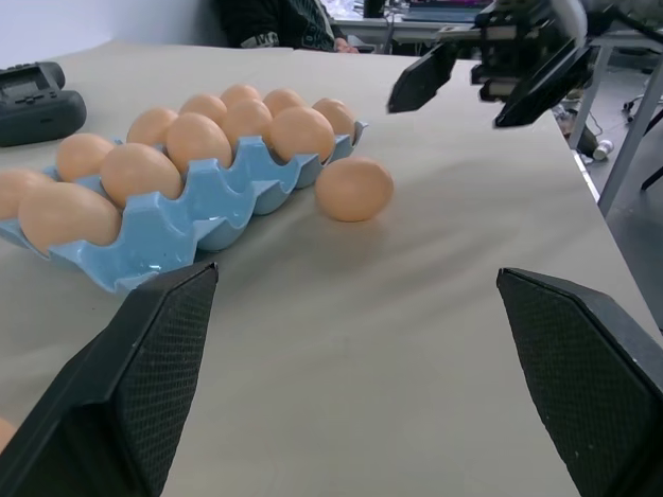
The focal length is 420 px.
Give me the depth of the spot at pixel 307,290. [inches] about 9.3 in
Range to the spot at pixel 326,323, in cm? about 21.3 cm
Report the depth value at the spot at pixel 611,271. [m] about 0.245 m
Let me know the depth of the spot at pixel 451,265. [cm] about 25.1 cm
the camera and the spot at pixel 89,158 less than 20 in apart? yes
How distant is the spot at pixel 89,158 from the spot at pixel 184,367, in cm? about 21.6 cm
